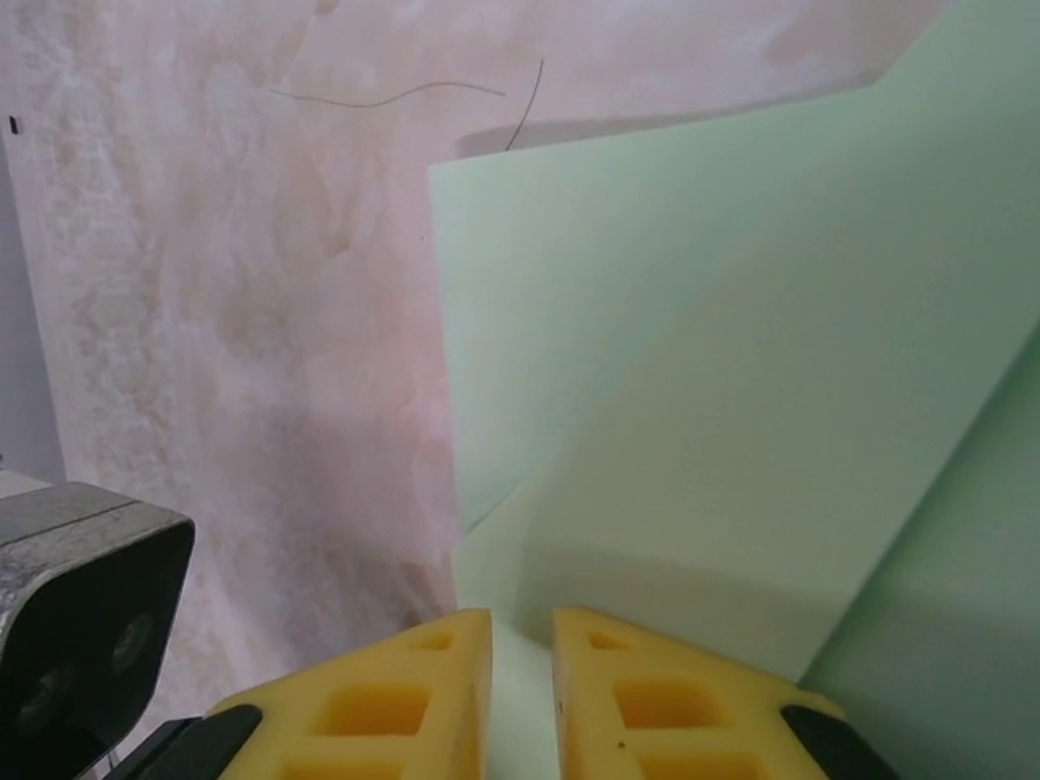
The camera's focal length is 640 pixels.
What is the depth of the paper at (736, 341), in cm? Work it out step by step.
Actual size ≈ 6.0 cm
Endpoints: (736, 117), (736, 657)
Size in pixels = 657 − 117 = 540 px
Distance from the camera = focal length × actual size / size in pixels = 640 × 6.0 / 540 = 7.1 cm
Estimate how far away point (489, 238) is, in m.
0.097
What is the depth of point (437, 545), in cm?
12.0
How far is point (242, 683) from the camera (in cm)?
22.7
